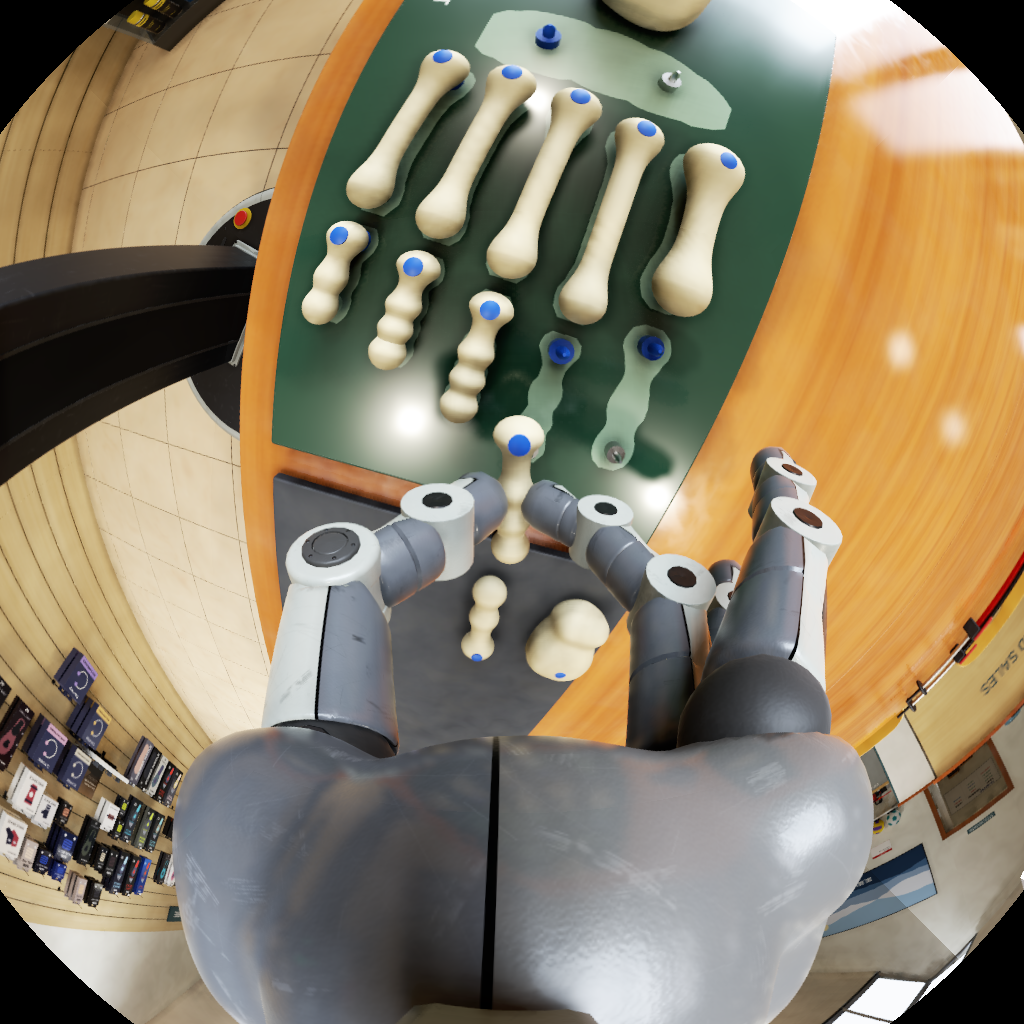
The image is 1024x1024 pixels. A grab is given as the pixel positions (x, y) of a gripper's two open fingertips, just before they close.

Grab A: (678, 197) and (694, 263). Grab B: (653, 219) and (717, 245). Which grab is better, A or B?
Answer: B

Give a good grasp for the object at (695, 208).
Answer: [[649, 216], [720, 248]]

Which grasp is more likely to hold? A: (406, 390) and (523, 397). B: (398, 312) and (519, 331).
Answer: A

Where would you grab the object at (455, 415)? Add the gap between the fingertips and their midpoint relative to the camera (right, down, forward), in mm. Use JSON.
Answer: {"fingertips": [[437, 343], [515, 366]], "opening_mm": 38, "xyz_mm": [-16, -73, 167]}

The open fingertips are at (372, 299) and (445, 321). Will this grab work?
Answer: Yes

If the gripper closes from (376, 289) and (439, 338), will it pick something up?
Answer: Yes

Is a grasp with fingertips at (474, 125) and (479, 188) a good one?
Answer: No

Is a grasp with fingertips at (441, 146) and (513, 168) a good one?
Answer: Yes

